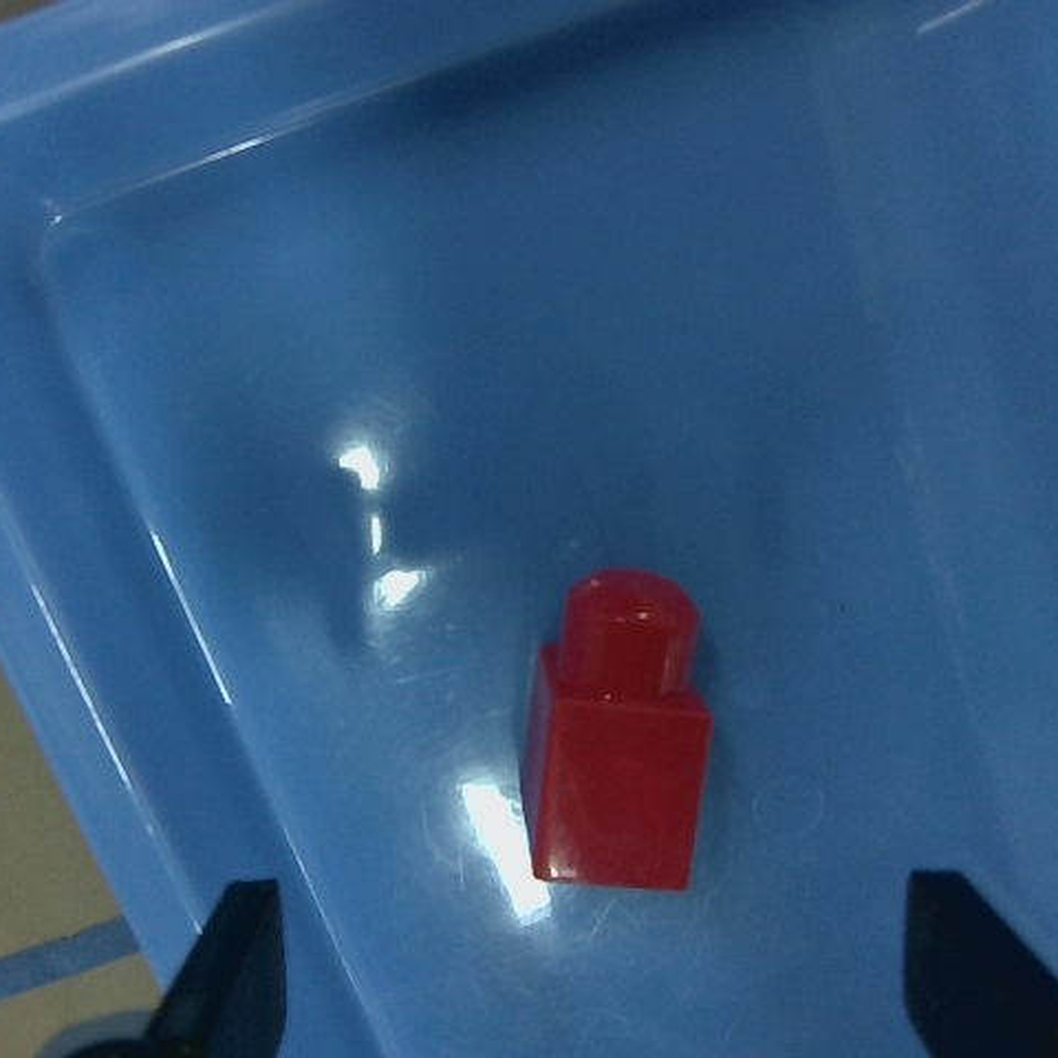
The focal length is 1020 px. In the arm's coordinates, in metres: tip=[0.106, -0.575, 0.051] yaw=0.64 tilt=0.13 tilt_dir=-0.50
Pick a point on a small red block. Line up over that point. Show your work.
Small red block: at (622, 732)
Going straight down, the gripper lands at: (567, 812)
Offset right in the picture ~ 0.009 m
Offset up in the picture ~ 0.016 m
Picture right, in the arm's axes = (cos(yaw), sin(yaw)) = (cos(0.64), sin(0.64)) = (0.802, 0.597)
Picture up, in the arm's axes = (-sin(yaw), cos(yaw)) = (-0.597, 0.802)
Move = offset right * picture right + offset up * picture up = 0.009 * (0.802, 0.597) + 0.016 * (-0.597, 0.802) = (-0.002, 0.018) m
New position = tip + move = (0.106, -0.575) + (-0.002, 0.018) = (0.104, -0.557) m
Distance to move = sqrt((-0.002)**2 + 0.018**2) = 0.018 m
Lined up already (within 0.02 m)? 0.018 < 0.02, so yes
